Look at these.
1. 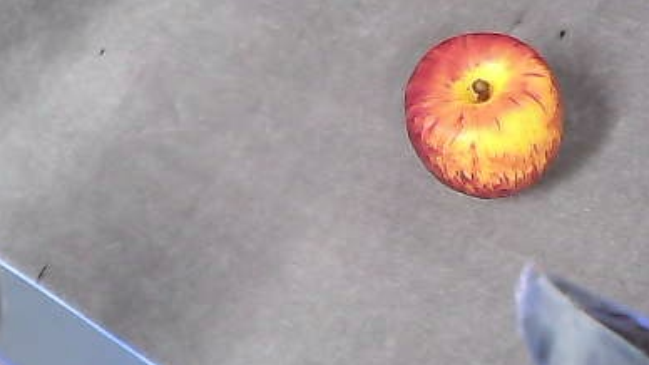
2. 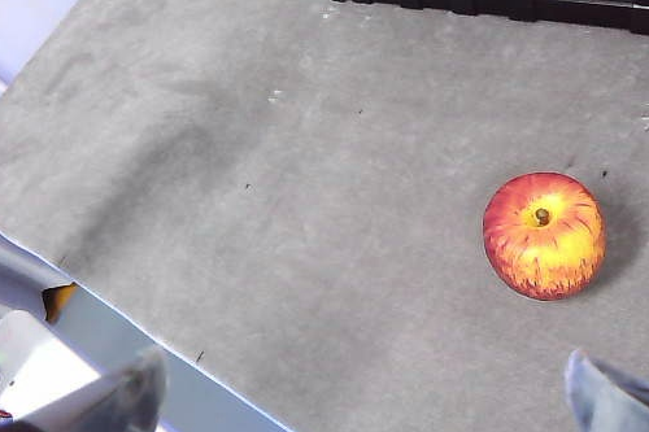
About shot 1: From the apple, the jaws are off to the left as seen in the photo.
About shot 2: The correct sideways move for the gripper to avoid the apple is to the left.
